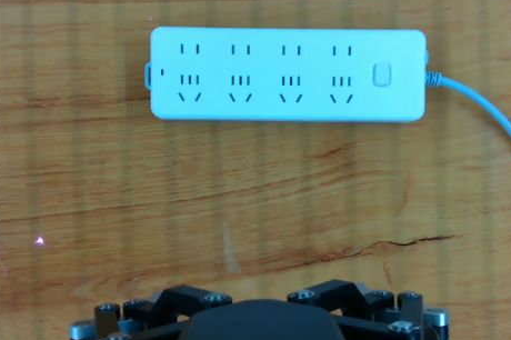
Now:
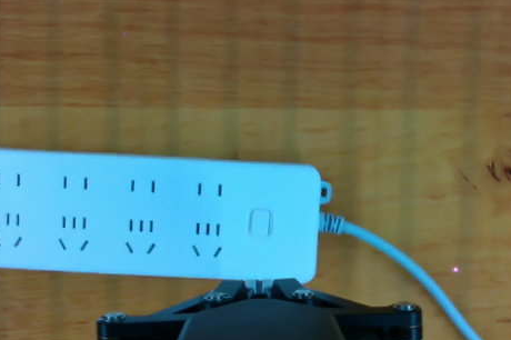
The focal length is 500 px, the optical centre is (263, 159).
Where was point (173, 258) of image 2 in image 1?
[316, 105]
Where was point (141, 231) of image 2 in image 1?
[291, 85]
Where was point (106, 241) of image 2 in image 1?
[265, 94]
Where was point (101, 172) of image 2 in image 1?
[260, 41]
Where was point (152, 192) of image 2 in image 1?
[299, 55]
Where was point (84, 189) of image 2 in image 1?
[248, 54]
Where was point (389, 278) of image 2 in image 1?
[473, 123]
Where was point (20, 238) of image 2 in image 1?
[200, 94]
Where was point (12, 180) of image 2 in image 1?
[193, 49]
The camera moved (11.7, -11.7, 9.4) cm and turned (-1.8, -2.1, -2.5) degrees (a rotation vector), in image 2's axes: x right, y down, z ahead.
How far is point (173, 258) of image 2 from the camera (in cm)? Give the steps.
In image 1: (316, 105)
Lens distortion: small
Without the rotation = (316, 105) rotated by (1.8, 2.1, 2.5) degrees = (338, 92)
Parallax in y = 92 - 258 = -166 px
Pixels from centre = 92 - 159 = -67 px
Depth = (focal length · move down - pixels from centre · move ahead) / parallax = (500 · (-11.7) - (-67) · 9.4) / (-166) = (-5850 - (-629.8)) / (-166) = -5220.2 / (-166) = 31.4 cm
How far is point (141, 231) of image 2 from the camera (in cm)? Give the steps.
In image 1: (291, 85)
Lens distortion: small
Without the rotation = (291, 85) rotated by (1.8, 2.1, 2.5) degrees = (313, 70)
Parallax in x = 313 - 141 = 172 px
Pixels from centre = 313 - 263 = 50 px
Depth = (focal length · move right - pixels from centre · move ahead) / parallax = (500 · 11.7 - 50 · 9.4) / 172 = (5850 - 470) / 172 = 5380 / 172 = 31.3 cm
